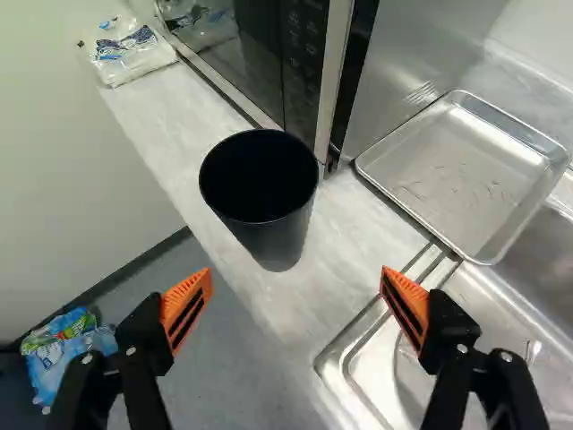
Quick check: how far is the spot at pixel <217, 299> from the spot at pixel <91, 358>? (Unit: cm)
Roughly 105.1 cm
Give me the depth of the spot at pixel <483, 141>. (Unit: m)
Roughly 0.397 m
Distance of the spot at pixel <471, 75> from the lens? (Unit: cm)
Roughly 42.1 cm
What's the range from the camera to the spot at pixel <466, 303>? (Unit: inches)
Roughly 11.0 in
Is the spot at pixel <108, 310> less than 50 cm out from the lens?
No
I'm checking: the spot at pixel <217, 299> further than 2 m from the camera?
No
